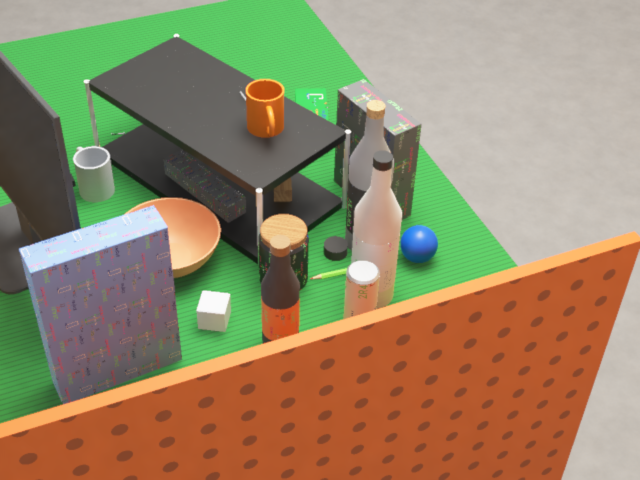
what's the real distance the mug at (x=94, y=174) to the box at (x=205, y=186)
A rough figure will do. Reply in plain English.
A straight line from the mug at (x=94, y=174) to the box at (x=205, y=186) would be 0.2 meters long.
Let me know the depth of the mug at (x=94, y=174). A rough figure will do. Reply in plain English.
In camera coordinates, the mug at (x=94, y=174) has a depth of 1.8 meters.
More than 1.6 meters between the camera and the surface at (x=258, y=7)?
Yes.
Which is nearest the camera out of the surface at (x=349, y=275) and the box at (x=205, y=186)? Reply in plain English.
Between the surface at (x=349, y=275) and the box at (x=205, y=186), the one that comes first in depth is the surface at (x=349, y=275).
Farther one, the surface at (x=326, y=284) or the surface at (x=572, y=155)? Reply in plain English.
In this photo, of the surface at (x=326, y=284) and the surface at (x=572, y=155), the more distant one is the surface at (x=572, y=155).
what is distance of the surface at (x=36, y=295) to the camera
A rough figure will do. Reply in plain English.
The camera sees the surface at (x=36, y=295) at a depth of 1.4 meters.
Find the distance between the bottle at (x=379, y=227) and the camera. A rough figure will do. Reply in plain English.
In this image, the depth of the bottle at (x=379, y=227) is roughly 1.6 meters.
